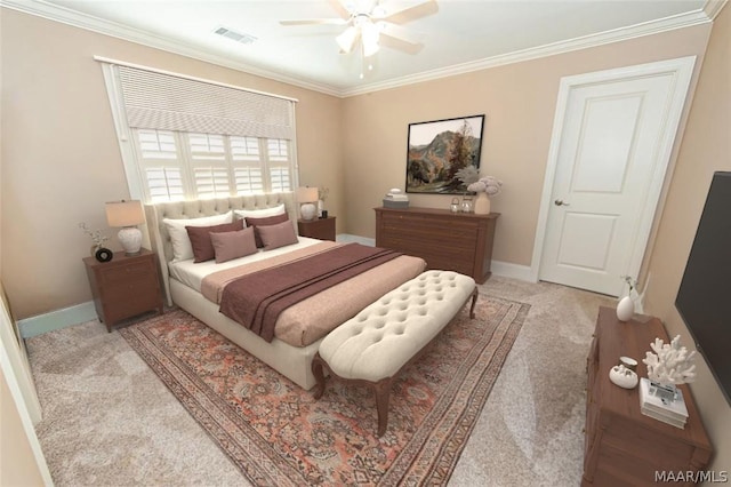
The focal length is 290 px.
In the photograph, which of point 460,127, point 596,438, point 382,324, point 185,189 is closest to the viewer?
point 596,438

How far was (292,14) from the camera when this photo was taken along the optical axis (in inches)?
94.9

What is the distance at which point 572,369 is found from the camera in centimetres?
209

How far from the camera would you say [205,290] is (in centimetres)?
245

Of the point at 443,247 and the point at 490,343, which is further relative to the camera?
the point at 443,247

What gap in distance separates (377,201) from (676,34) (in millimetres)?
3606

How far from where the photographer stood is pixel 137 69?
2736 millimetres

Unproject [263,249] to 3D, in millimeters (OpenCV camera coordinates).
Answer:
(-1167, 72, 3277)

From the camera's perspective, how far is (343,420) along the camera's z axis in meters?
1.66

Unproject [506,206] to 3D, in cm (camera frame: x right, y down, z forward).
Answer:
(180, -47, 366)

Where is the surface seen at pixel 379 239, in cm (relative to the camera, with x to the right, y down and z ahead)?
(21, -6, 430)

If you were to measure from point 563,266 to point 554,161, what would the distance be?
1252 mm

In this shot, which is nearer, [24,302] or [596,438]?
[596,438]

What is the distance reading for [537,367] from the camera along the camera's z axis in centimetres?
211

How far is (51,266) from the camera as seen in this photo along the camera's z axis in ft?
8.34

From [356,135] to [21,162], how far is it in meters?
3.83

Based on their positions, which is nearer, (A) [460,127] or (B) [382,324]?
(B) [382,324]

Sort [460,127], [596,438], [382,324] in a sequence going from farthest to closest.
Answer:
1. [460,127]
2. [382,324]
3. [596,438]

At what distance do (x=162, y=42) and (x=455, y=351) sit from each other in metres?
3.99

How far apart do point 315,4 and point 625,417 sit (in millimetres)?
3132

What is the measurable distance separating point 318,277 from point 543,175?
286 cm

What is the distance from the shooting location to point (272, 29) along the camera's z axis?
2658 mm

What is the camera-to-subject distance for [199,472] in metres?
1.38
